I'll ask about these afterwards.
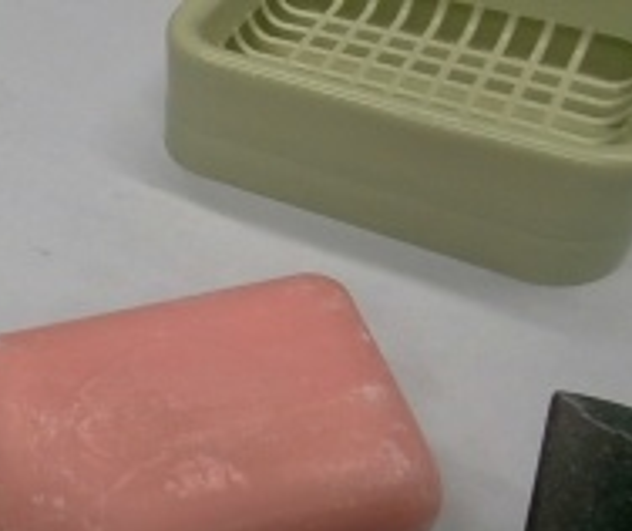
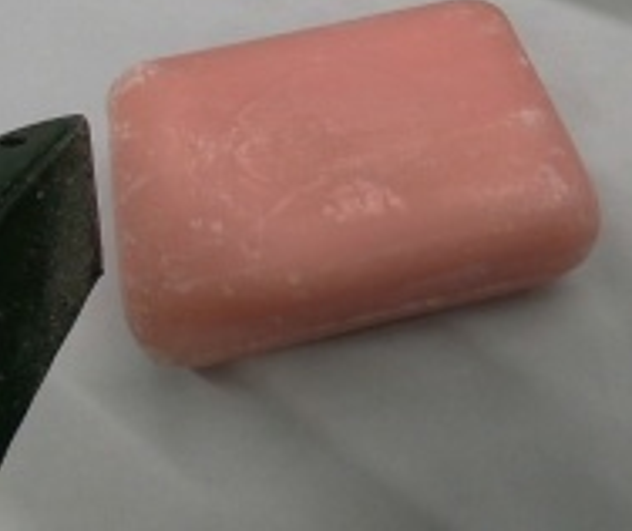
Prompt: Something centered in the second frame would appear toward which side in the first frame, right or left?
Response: Left.

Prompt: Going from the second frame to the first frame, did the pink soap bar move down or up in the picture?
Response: Down.

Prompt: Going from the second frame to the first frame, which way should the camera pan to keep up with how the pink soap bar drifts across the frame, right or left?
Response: Left.

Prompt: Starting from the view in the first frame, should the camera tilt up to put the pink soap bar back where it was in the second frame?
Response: No.

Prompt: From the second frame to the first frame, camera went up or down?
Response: Up.

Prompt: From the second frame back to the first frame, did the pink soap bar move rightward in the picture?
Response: No.

